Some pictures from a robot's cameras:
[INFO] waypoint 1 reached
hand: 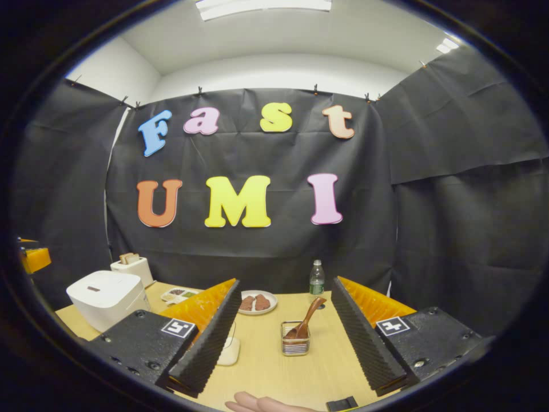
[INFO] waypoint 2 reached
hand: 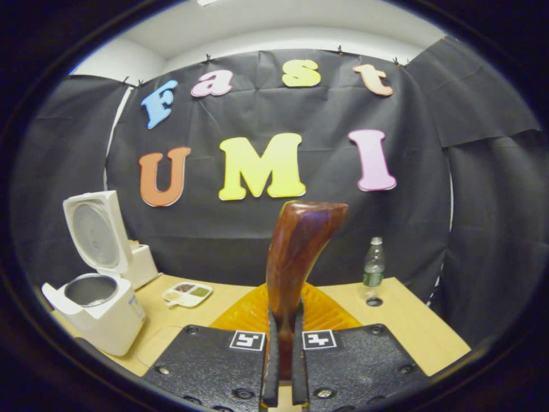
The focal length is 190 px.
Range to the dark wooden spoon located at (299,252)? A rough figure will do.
77 millimeters
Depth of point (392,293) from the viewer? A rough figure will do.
435 millimeters
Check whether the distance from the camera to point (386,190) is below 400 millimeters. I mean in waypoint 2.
No
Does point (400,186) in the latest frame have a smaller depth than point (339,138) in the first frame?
Yes
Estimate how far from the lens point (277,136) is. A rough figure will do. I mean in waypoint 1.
999 millimeters
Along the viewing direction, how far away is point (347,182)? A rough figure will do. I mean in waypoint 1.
935 millimeters
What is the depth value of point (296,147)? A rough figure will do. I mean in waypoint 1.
995 millimeters
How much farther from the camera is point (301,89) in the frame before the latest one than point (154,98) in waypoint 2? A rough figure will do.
357 millimeters
